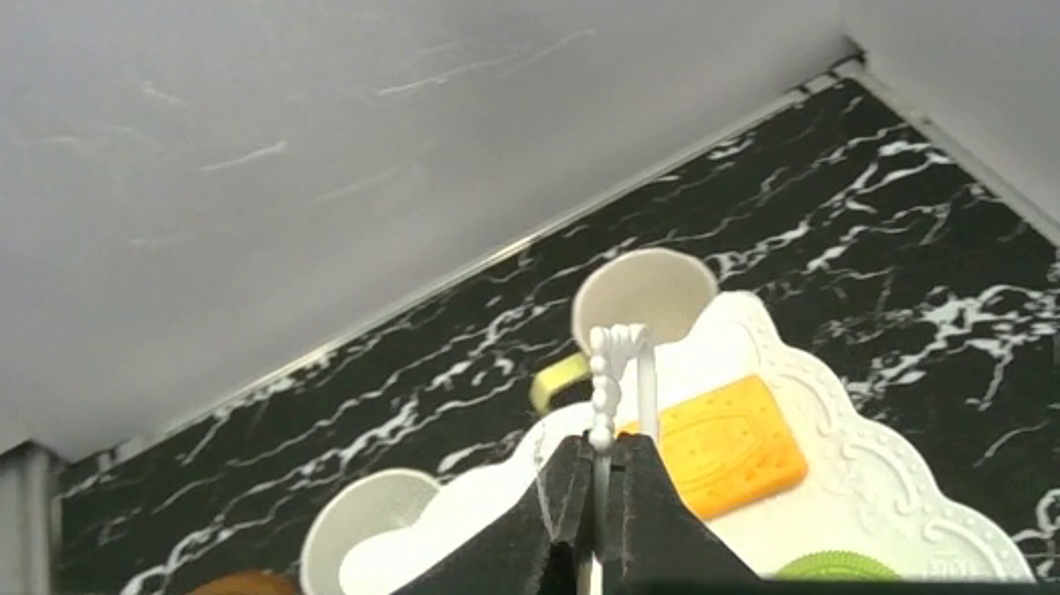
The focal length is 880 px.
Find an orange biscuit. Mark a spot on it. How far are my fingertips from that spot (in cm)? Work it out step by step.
Where the fingertips would meet: at (602, 453), depth ~ 14.9 cm
Orange biscuit: at (715, 440), depth ~ 25.0 cm
Forward = object depth - fingertip depth = 25.0 - 14.9 = 10.1 cm
Right of the fingertips ~ 2.7 cm
Down from the fingertips ~ 0.8 cm
Total distance = sqrt(forward**2 + right**2 + down**2) = sqrt(10.1**2 + 2.7**2 + 0.8**2) = 10.5 cm
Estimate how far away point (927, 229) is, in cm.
61.7
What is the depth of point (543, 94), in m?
0.67
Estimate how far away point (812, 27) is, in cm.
75.0
